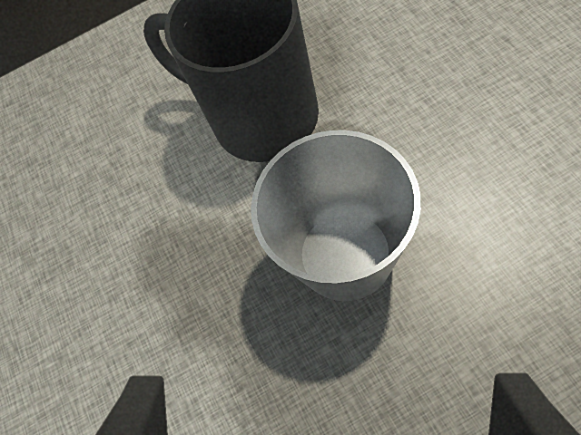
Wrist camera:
The camera sees the mug at pixel 249,91 at a depth of 12.4 inches.
The depth of point 477,241 is 13.2 inches.
The distance from the mug at pixel 249,91 to the cup at pixel 337,211 is 3.7 inches.
Point 6,228 and point 346,297 differ in depth, and the closer of them is point 346,297.
The depth of the cup at pixel 337,211 is 13.9 inches.
Point 545,152 has a depth from the camera of 13.9 inches.
